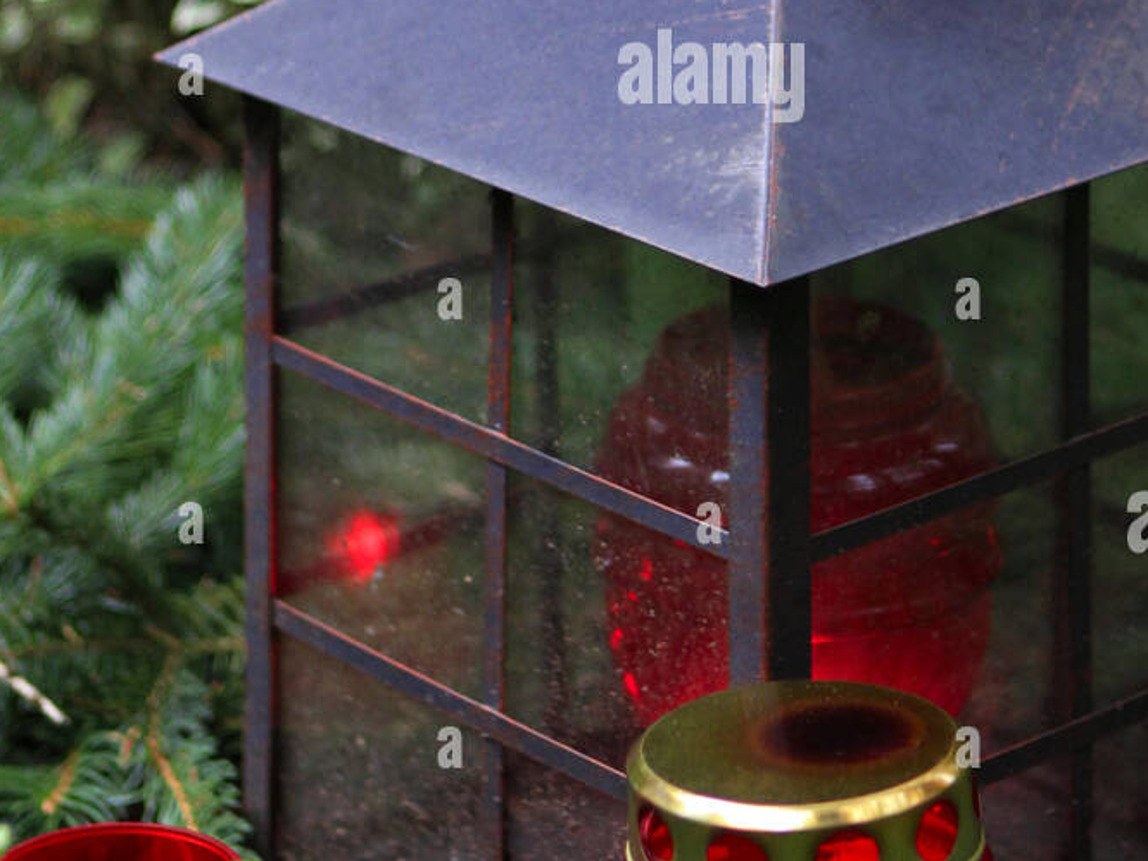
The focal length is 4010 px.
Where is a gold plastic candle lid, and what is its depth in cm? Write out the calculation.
Location: (805, 801)
Edges: (629, 791), (974, 808)
Size in the image = √((974 - 629)² + (808 - 791)²) = 345 px
Actual size ≈ 6.2 cm
Depth = focal length × actual size / size in the image = 4010 × 6.2 / 345 = 72.1 cm
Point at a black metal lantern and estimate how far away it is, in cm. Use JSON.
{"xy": [794, 345], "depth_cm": 78.4}
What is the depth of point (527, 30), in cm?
83.2
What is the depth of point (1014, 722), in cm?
85.2
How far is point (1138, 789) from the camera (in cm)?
88.7
